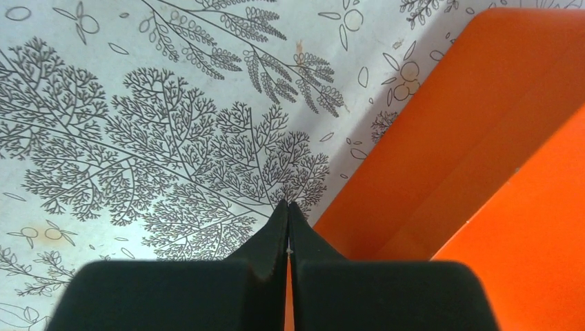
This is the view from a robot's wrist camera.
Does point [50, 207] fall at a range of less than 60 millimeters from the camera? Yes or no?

no

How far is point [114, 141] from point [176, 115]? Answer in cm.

2.8 centimeters

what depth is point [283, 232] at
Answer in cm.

10.3 centimeters

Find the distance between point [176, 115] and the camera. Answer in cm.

12.3 centimeters

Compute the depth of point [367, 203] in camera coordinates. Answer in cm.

13.7 centimeters

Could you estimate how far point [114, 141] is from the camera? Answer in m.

0.123 meters

